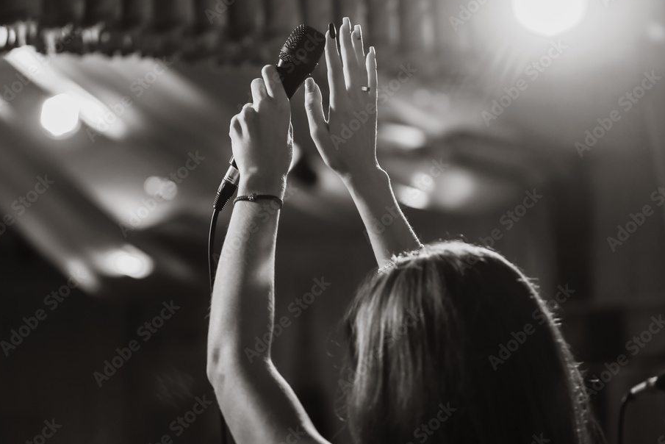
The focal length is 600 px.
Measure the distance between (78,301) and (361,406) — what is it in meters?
2.31

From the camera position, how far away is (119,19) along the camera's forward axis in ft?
3.97

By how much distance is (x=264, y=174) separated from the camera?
1.83 feet

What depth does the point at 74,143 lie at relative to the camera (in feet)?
8.17

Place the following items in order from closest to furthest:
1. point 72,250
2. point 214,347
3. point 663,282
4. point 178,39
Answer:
point 214,347 < point 178,39 < point 663,282 < point 72,250

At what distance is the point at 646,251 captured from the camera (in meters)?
2.10

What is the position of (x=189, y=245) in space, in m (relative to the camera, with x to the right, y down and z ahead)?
(-0.65, 0.11, 2.75)

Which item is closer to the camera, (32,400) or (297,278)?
(32,400)

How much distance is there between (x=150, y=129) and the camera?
2.56 meters

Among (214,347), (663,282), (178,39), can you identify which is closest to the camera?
(214,347)

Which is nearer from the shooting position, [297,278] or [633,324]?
[633,324]

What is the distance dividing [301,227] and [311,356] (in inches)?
23.7

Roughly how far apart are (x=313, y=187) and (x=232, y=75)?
0.67 meters

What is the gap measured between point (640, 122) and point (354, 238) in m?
1.32

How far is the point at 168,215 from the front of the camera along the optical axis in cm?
271

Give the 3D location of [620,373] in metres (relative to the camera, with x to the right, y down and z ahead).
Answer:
(0.97, 0.51, 2.05)

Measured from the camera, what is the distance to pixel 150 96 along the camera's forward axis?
2.42m

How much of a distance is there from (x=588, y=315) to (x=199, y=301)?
1.62 metres

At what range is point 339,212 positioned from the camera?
9.43 ft

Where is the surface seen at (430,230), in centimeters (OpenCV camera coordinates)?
(44, 4, 272)

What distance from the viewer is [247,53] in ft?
4.33

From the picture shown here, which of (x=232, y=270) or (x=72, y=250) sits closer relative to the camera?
(x=232, y=270)

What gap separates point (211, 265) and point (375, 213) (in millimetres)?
216
